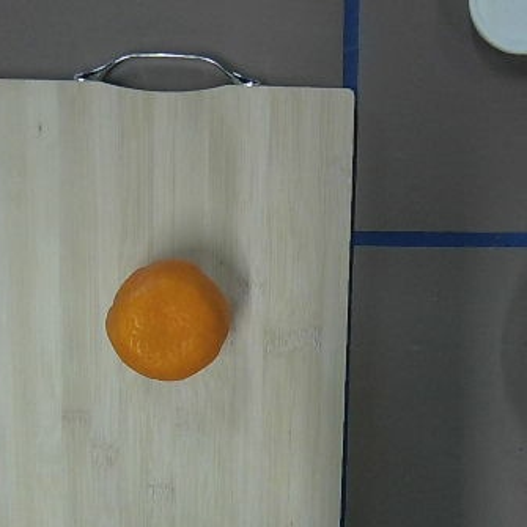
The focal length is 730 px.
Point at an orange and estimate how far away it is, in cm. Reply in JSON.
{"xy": [170, 320], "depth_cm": 42.0}
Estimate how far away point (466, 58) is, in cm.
47.0
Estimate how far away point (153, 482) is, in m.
0.505
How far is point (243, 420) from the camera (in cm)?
49.9
